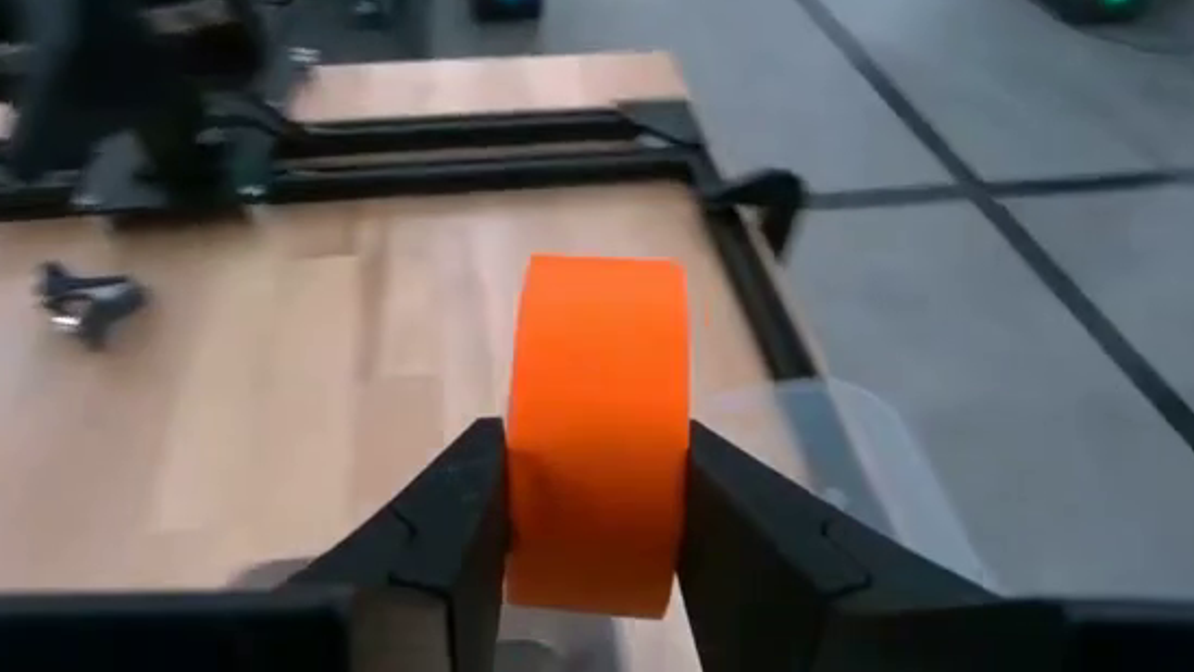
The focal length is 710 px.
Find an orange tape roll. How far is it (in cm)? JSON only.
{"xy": [601, 366], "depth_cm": 9.9}
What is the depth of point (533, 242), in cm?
48.4
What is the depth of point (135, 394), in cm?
39.5
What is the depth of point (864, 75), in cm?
231.8
